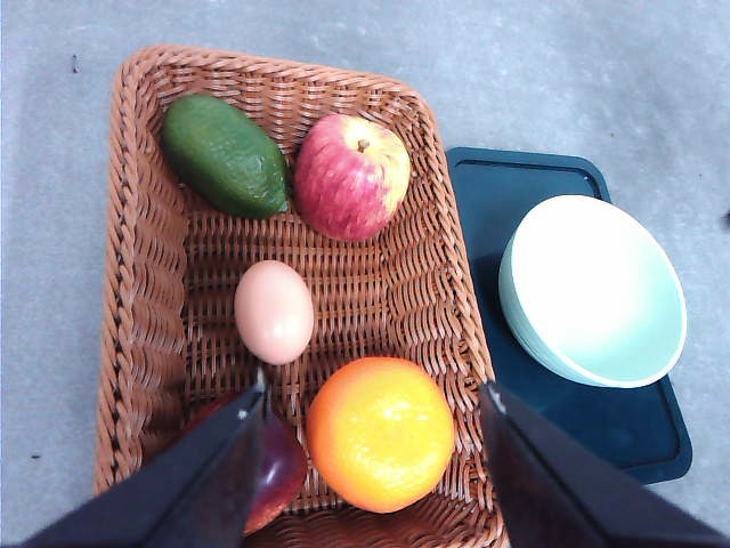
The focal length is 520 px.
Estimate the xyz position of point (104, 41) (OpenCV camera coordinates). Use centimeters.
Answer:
(-19.3, -16.3, 36.5)

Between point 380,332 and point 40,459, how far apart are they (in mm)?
197

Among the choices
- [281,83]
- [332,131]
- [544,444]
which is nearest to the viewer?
[544,444]

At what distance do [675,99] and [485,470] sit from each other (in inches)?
19.37

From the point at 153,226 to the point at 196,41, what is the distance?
18.4 centimetres

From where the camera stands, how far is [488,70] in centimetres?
48.9

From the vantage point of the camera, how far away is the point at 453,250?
0.320 meters

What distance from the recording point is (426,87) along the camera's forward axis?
17.83 inches

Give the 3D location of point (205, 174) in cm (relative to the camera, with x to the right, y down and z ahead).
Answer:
(-9.9, -5.6, 29.5)

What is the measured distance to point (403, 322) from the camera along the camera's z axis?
1.116ft

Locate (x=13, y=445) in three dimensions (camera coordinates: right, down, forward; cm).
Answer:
(-18.5, 8.7, 26.2)

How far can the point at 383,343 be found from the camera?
0.340m

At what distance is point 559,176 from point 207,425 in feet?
1.391

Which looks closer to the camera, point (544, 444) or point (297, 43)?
point (544, 444)

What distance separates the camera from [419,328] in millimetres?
328

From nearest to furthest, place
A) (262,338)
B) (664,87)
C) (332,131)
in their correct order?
(262,338), (332,131), (664,87)

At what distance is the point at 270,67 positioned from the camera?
323 mm

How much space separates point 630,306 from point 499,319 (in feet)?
0.338

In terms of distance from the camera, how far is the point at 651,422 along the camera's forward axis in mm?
395

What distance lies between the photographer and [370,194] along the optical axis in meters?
0.300

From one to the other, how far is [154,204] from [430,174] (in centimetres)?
16.9

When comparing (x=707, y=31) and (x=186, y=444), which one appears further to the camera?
(x=707, y=31)

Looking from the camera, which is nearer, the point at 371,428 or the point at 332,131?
the point at 371,428
